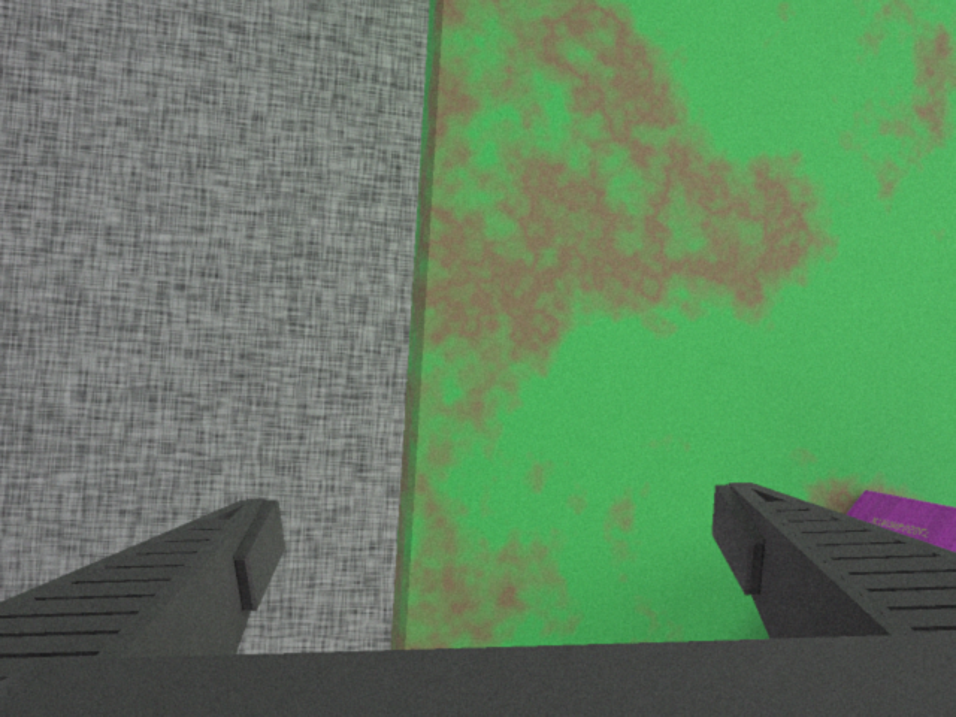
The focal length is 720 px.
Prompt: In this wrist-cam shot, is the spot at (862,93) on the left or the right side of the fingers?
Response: right

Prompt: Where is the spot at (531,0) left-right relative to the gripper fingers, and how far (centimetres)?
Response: right by 1.6 centimetres

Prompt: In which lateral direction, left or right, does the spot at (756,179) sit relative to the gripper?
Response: right

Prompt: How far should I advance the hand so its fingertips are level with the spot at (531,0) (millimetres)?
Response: 198 millimetres

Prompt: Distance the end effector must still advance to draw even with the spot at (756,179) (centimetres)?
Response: 19.5 centimetres

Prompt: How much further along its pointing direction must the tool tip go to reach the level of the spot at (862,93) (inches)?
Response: 8.6 inches

